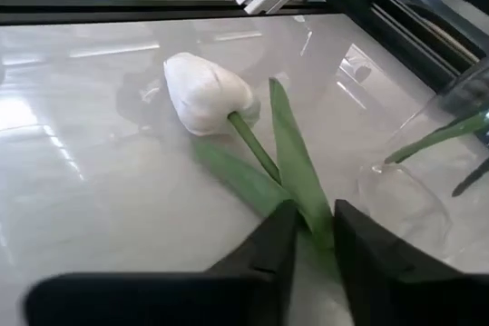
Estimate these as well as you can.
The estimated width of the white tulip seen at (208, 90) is 3.1 cm.
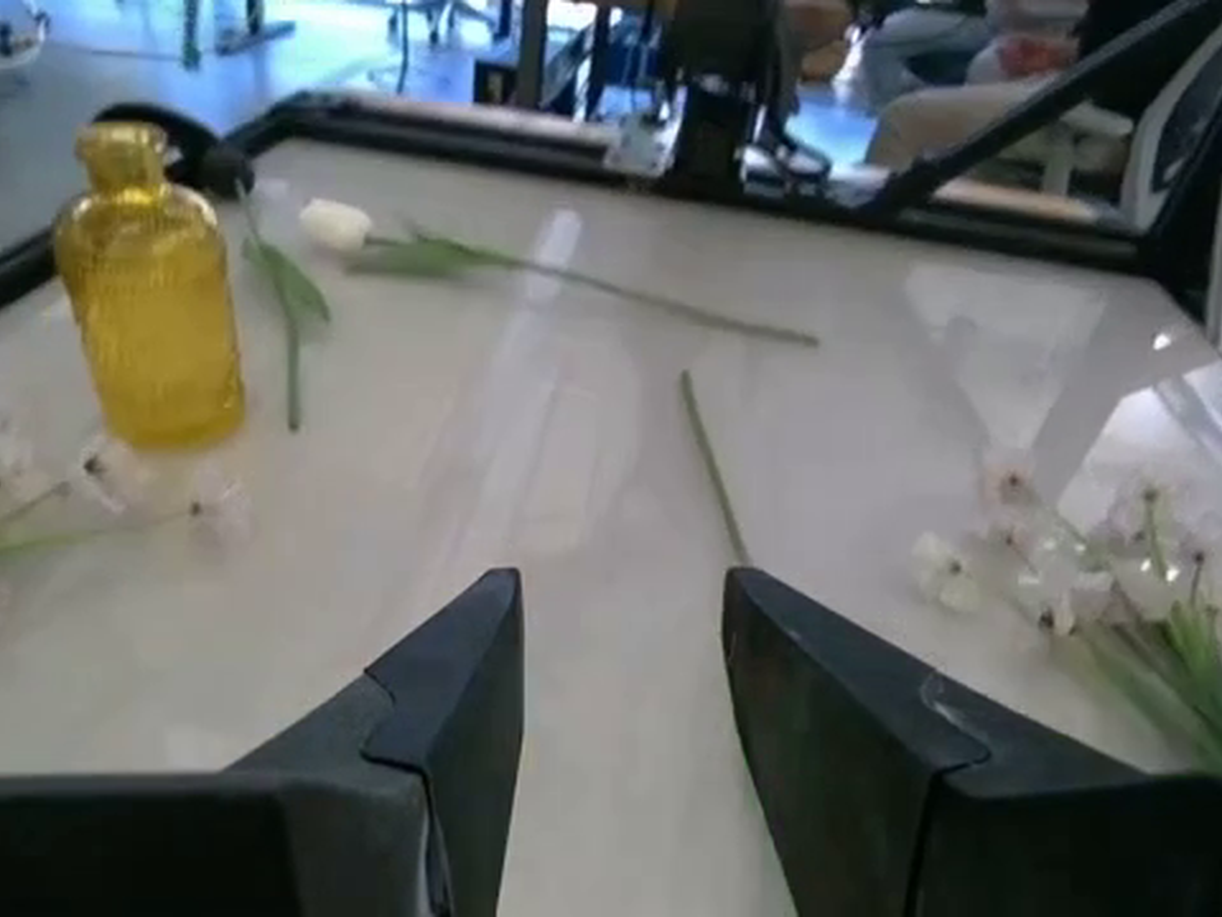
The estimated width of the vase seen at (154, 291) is 6.0 cm.
